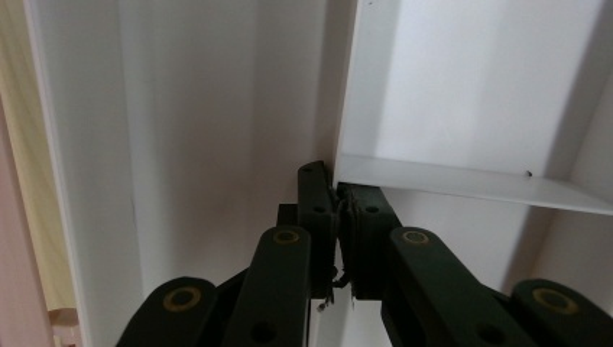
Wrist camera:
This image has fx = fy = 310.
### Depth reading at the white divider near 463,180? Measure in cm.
About 13.2 cm.

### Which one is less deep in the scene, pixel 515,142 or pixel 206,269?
Pixel 515,142.

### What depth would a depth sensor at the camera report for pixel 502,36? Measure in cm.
About 12.3 cm.

